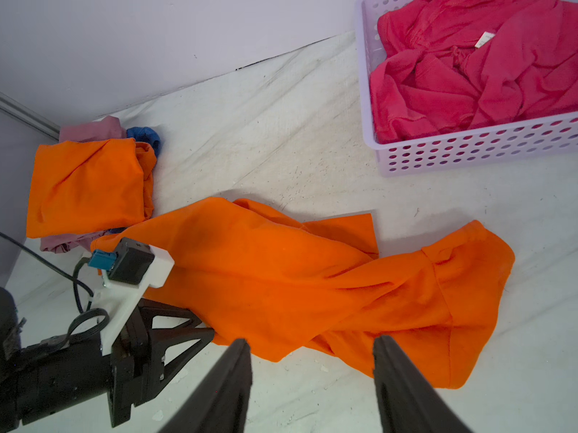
TCP correction for the lilac plastic basket located at column 466, row 149 ... Right by 17.3 cm; up by 2.4 cm
the cloth located at column 288, row 284 left or right of hand ... Left
